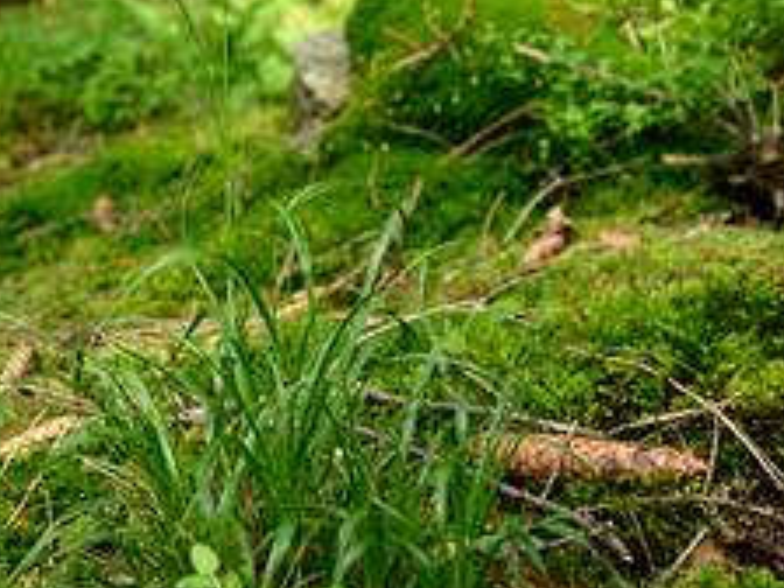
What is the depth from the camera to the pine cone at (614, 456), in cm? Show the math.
Edge pixels: (498, 458), (702, 460)
Physical span parallel to the image plane: about 35.2 cm
Span in pixels = sqrt((702 - 498)^2 + (460 - 458)^2) = 204 px
Focal length: about 1050 px
Distance from the camera = focal length * physical span / span in pixels = 1050 * 35.2 / 204 = 181.2 cm
